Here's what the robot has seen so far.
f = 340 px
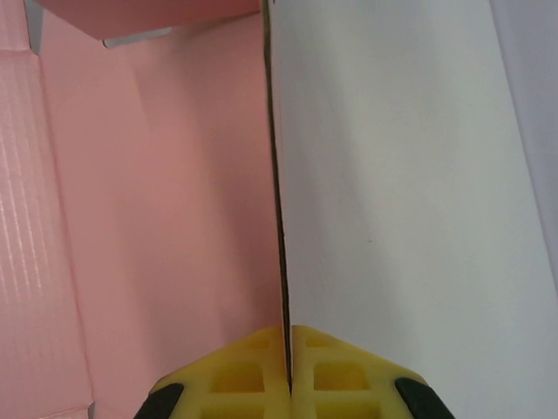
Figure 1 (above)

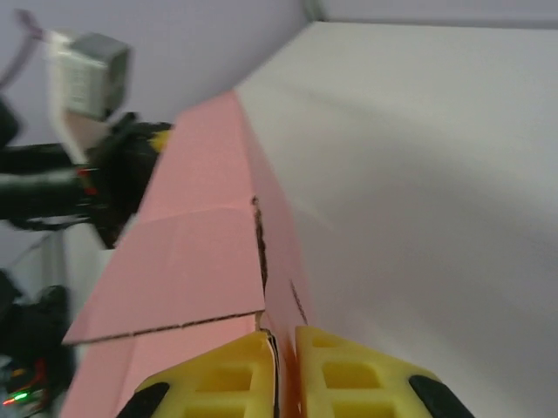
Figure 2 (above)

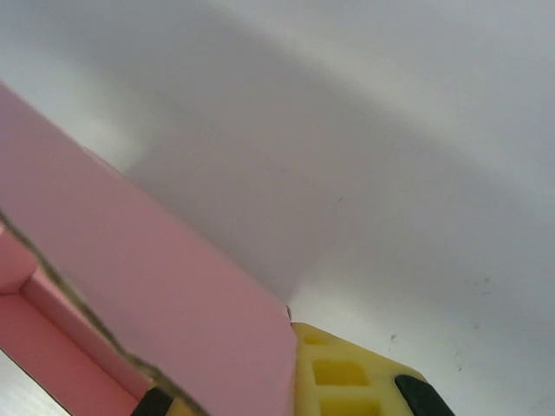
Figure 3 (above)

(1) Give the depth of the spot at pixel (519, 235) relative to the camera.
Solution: Estimated at 22.4 cm.
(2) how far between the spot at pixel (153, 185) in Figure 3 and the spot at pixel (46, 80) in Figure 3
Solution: ~11.8 cm
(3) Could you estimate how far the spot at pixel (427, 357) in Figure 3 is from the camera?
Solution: Approximately 20.4 cm.
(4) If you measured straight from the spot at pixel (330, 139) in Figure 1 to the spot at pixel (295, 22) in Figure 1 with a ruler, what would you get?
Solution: They're about 8.0 cm apart.
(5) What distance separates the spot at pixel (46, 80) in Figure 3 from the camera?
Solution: Around 24.6 cm.
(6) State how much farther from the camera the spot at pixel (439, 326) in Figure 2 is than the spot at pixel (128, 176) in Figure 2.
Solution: by 4.7 cm
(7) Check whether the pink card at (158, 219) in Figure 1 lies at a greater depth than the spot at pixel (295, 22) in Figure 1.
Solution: no
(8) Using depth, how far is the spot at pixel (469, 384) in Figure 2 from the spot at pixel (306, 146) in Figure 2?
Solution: About 32.8 cm apart.
